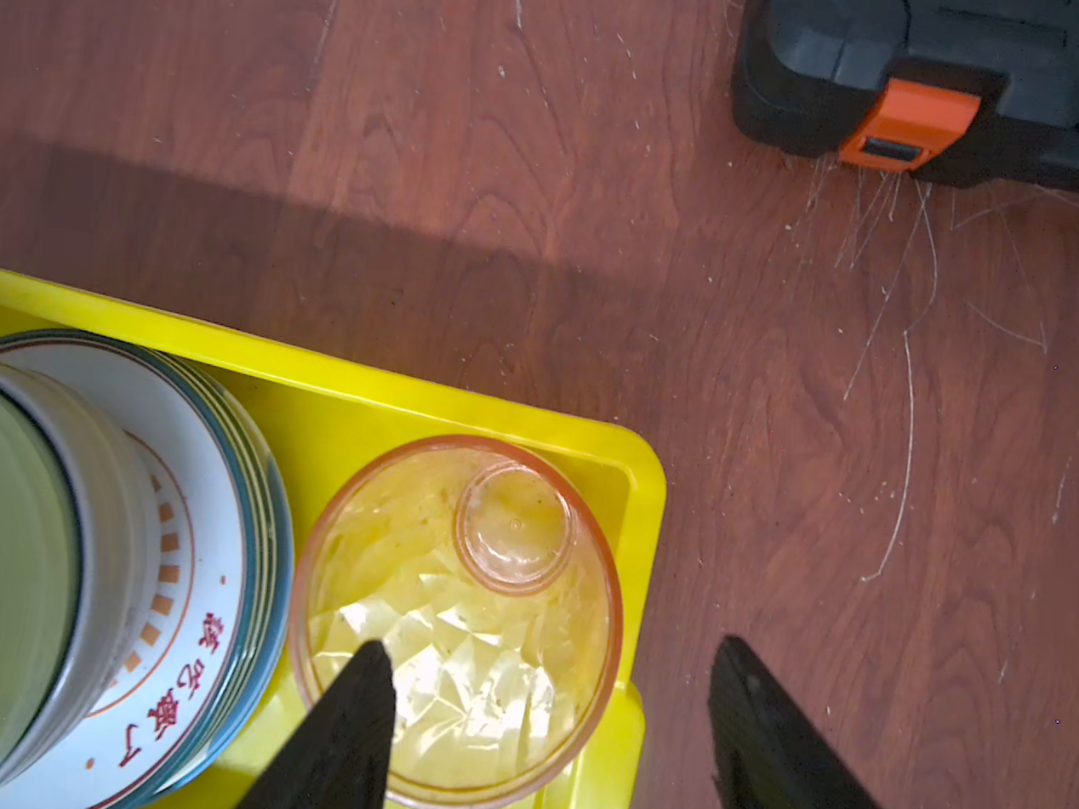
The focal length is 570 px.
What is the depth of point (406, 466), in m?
0.147
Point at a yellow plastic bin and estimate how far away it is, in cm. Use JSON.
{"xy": [386, 377], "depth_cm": 19.8}
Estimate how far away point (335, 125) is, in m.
0.317
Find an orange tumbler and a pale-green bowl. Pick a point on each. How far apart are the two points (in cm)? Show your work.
Orange tumbler: at (465, 623), depth ≈ 14.1 cm
Pale-green bowl: at (6, 509), depth ≈ 17.1 cm
Offset in the image plane ≈ 14.3 cm
Depth offset = 17.1 - 14.1 = 3.0 cm
Total distance = √(offset in the image plane² + depth offset²) = √(14.3² + 3.0²) = 14.6 cm
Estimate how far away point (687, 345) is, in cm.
29.2
